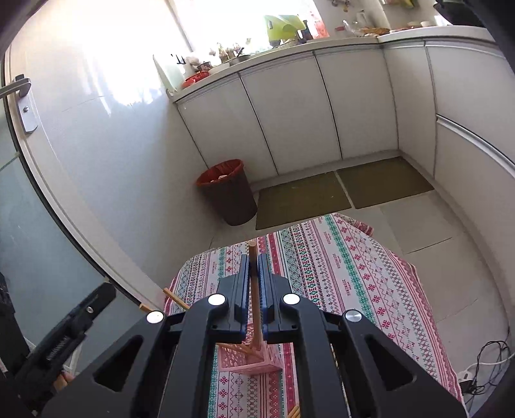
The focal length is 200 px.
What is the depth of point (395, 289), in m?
0.295
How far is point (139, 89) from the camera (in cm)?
67.5
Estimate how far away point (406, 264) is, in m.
0.327
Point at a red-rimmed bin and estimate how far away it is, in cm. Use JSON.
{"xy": [229, 193], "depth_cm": 98.7}
